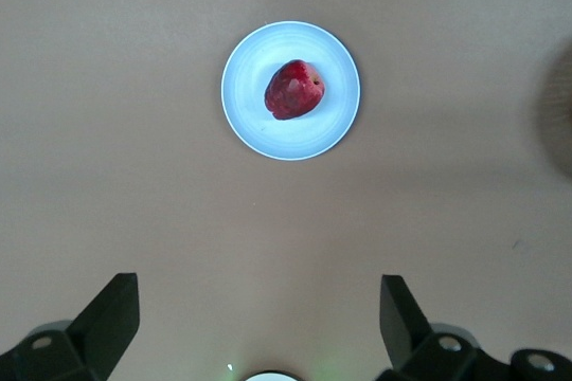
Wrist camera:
Q: Give your best guess for how wide the apple is. In cm, please. Roughly is fine.
A: 8
